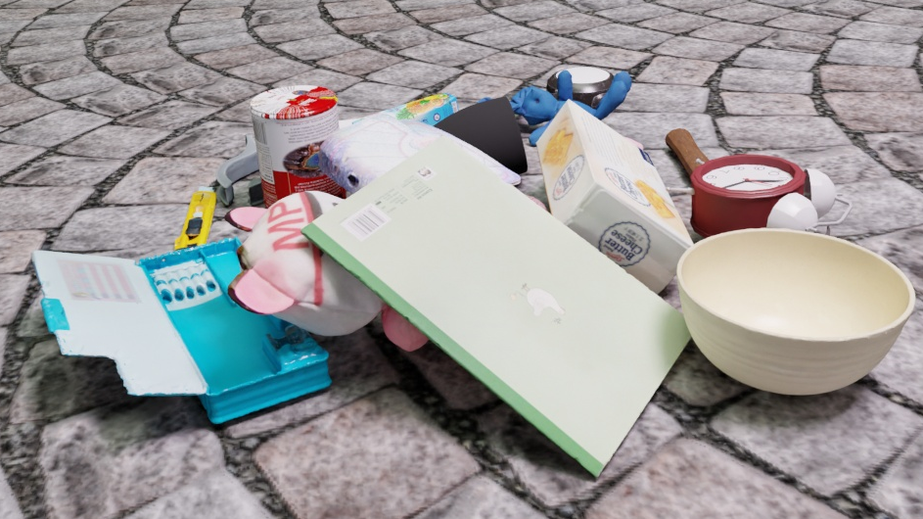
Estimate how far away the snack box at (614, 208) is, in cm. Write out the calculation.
Edges: (543, 132), (692, 245)
Real span ≈ 16.6 cm
Span in the image = √((692 − 543)² + (245 − 132)²) = 187 px
Focal length ≈ 900 px
Distance from the camera = focal length × real span ÷ span in the image = 900 × 16.6 ÷ 187 = 79.9 cm
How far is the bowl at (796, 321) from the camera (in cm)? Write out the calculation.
Edges: (680, 305), (914, 305)
Real span ≈ 16.4 cm
Span in the image = 914 − 680 = 234 px
Distance from the camera = focal length × real span ÷ span in the image = 900 × 16.4 ÷ 234 = 63.1 cm
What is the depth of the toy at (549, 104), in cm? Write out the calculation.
Edges: (516, 114), (626, 71)
Real span ≈ 14.0 cm
Span in the image = √((626 − 516)² + (114 − 71)²) = 118 px
Distance from the camera = focal length × real span ÷ span in the image = 900 × 14.0 ÷ 118 = 106.8 cm
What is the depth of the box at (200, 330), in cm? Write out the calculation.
Edges: (63, 355), (314, 338)
Real span ≈ 19.4 cm
Span in the image = √((314 − 63)² + (355 − 338)²) = 252 px
Distance from the camera = focal length × real span ÷ span in the image = 900 × 19.4 ÷ 252 = 69.3 cm
